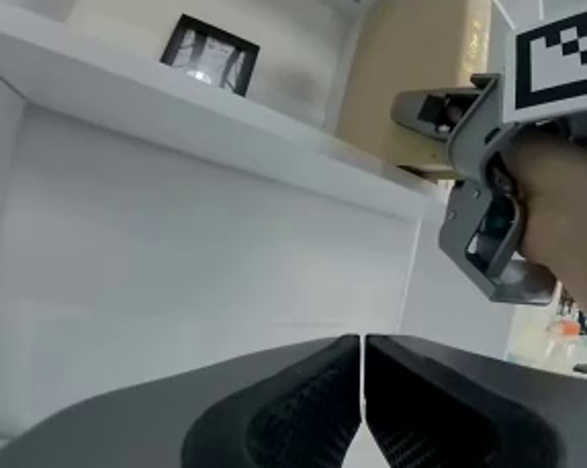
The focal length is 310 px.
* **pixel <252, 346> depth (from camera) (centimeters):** 47.7
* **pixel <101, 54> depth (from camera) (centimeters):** 13.0
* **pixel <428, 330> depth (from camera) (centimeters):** 59.2
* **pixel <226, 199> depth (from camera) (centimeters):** 42.3
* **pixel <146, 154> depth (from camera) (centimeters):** 36.3
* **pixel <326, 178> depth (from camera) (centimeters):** 31.5
